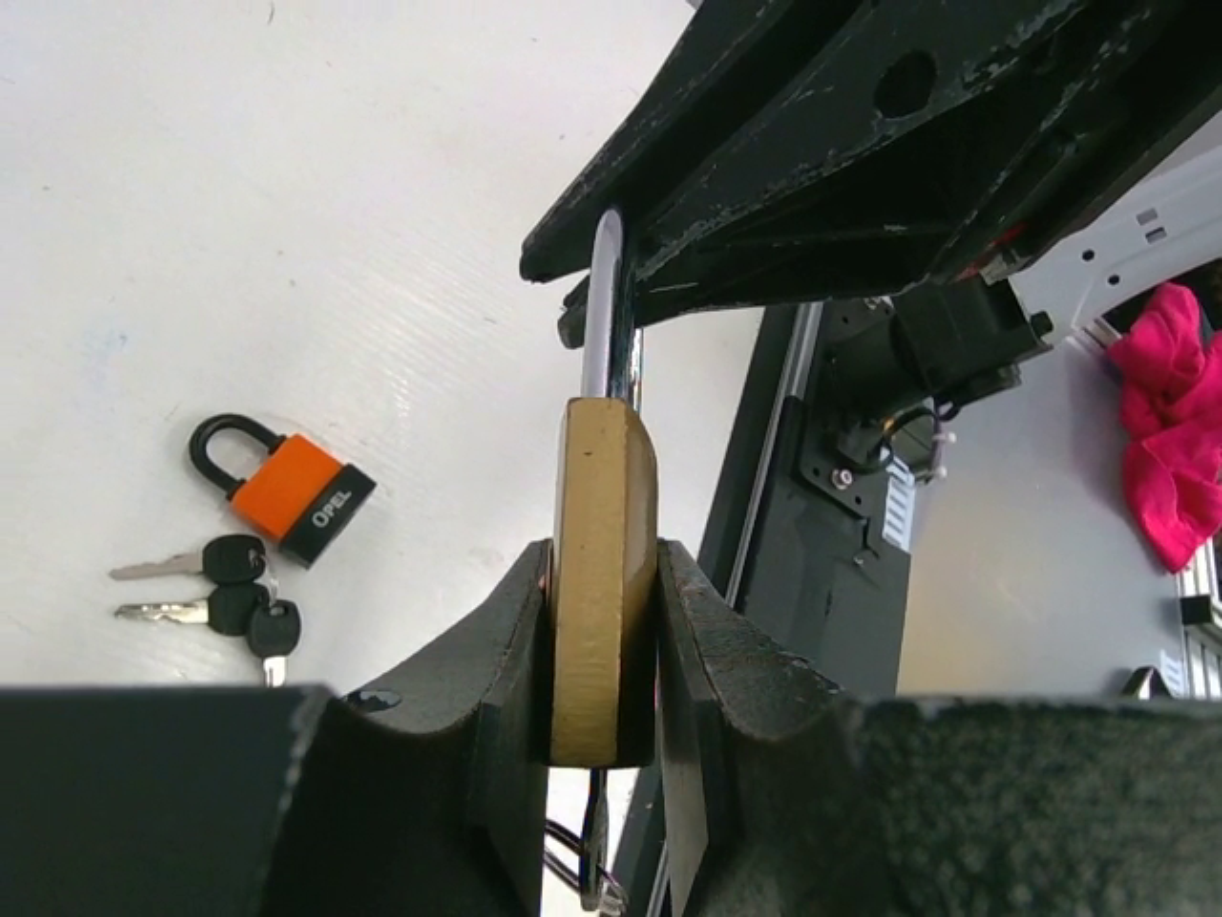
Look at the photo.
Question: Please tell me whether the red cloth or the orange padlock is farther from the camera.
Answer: the red cloth

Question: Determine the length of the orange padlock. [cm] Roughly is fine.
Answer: 7 centimeters

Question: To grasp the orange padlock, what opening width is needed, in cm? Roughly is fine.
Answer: 4 centimeters

